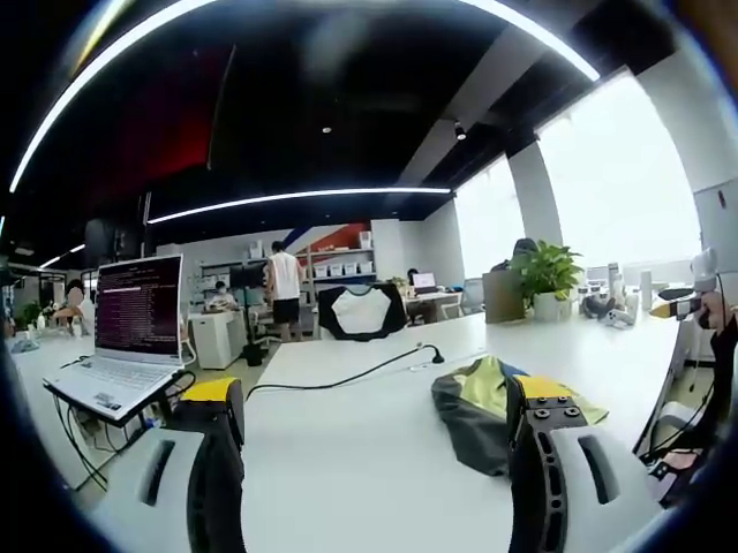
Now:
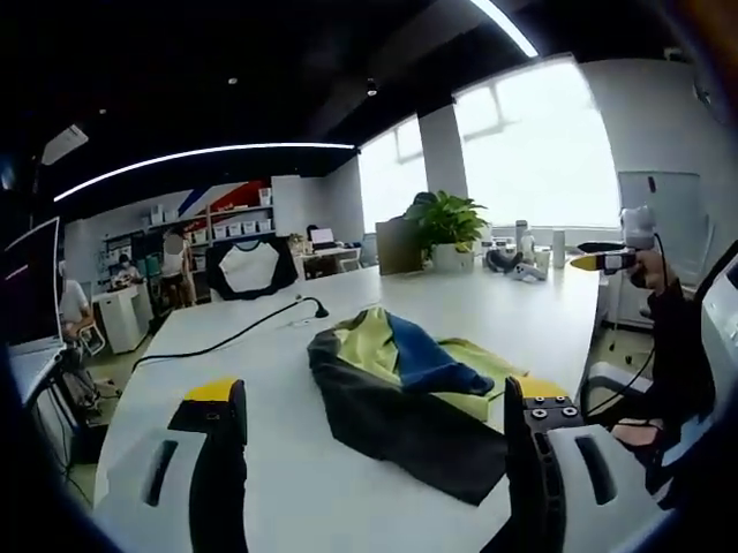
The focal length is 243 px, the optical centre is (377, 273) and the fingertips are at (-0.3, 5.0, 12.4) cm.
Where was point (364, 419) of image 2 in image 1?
[486, 446]
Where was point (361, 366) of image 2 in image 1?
[480, 406]
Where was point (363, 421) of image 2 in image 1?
[485, 447]
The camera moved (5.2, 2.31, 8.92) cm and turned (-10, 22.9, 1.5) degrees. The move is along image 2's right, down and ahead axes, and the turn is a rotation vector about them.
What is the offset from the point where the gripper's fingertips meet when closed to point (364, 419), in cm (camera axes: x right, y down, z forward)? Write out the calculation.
Match in image 1: (486, 446)
Lens distortion: too large to triangulate
Estimated depth ≈ 22.8 cm
Right of the camera ≈ -1.4 cm
Down from the camera ≈ 15.9 cm
Offset = (right, down, depth) - fingertips = (-1.4, 15.9, 22.8) - (-0.3, 5.0, 12.4) = (-1.1, 10.9, 10.4) cm
Between the fingers? no
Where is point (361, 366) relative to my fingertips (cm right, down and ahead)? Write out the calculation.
Match in image 1: (480, 406)
Lens distortion: too large to triangulate
Estimated depth ≈ 33.9 cm
Right of the camera ≈ -2.4 cm
Down from the camera ≈ 13.8 cm
Offset = (right, down, depth) - fingertips = (-2.4, 13.8, 33.9) - (-0.3, 5.0, 12.4) = (-2.1, 8.8, 21.5) cm
Between the fingers? no
